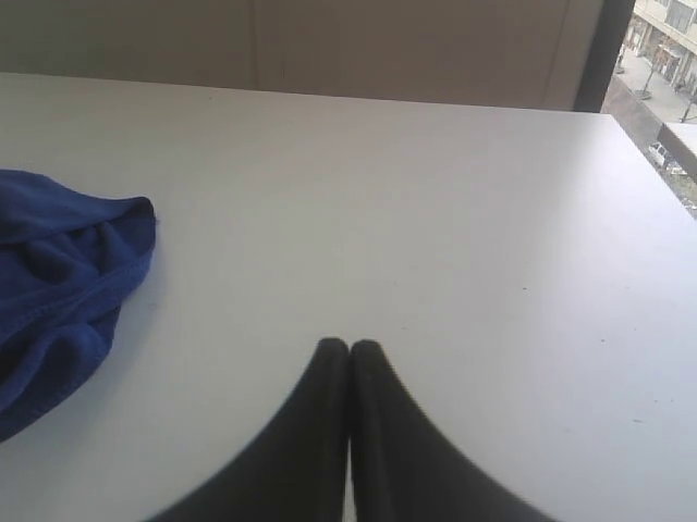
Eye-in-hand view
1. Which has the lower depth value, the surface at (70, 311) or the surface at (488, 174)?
The surface at (70, 311).
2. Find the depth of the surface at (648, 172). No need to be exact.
57 cm.
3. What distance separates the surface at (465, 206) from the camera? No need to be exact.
50 cm.
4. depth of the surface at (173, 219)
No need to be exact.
47 cm.
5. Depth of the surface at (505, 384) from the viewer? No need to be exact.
33 cm.
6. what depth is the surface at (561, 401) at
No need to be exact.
32 cm.
